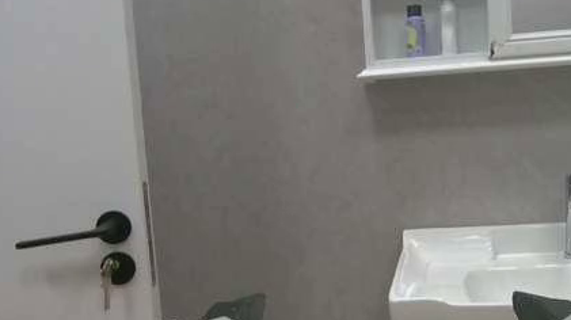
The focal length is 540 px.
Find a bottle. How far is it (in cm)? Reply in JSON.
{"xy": [417, 31], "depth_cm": 121.1}
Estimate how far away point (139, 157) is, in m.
0.812
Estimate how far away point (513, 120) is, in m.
1.276
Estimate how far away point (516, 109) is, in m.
1.272
